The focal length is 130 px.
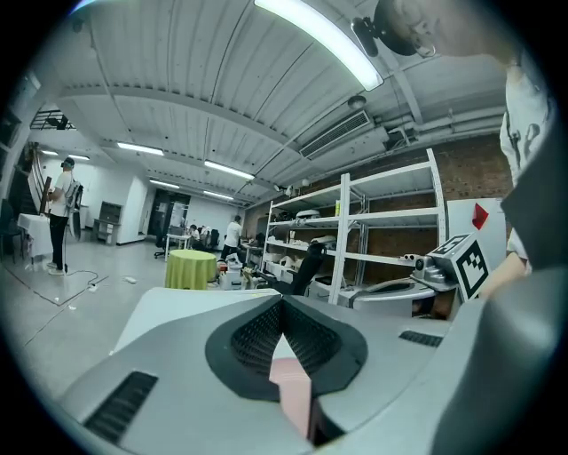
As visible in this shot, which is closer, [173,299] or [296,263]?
[173,299]

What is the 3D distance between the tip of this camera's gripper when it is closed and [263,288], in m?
1.64

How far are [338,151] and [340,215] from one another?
3.760 ft

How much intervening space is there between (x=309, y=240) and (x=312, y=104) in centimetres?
242.7

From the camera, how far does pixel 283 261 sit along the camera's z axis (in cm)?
249.9

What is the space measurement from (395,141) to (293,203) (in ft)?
6.83

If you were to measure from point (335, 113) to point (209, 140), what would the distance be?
2515mm

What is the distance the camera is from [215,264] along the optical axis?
1.62 m

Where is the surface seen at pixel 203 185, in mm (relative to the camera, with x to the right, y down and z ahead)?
(-3291, -1697, 4881)

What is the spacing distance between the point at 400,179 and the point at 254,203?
5.65 m

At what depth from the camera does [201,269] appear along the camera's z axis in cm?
136.6

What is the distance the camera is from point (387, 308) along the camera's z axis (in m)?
0.12

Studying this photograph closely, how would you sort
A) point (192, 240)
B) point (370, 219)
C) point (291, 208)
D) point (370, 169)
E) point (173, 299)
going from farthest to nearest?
point (192, 240) > point (291, 208) > point (370, 169) > point (370, 219) > point (173, 299)

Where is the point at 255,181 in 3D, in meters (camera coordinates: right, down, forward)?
(-0.909, -1.409, 4.026)

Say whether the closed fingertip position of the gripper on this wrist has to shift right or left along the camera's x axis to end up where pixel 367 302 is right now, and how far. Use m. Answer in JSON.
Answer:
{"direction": "right", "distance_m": 0.094}

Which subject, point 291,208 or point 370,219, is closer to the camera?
point 370,219

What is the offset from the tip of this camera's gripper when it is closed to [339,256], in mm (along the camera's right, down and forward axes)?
(623, 286, 1340)

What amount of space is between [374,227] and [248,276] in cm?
240.1

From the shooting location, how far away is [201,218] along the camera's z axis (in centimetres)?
541.7

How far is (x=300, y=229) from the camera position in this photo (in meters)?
3.12

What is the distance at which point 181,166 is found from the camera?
11.620ft

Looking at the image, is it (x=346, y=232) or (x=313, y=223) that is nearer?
(x=346, y=232)

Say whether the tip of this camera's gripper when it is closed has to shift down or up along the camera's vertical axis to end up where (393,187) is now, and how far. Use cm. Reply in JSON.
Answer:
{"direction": "up", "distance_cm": 53.6}

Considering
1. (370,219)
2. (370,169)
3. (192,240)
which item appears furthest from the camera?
(192,240)

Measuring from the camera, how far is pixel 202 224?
215.86 inches

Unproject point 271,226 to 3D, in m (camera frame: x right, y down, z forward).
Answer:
(-0.334, -0.015, 3.390)

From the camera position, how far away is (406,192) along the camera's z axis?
1.36 metres
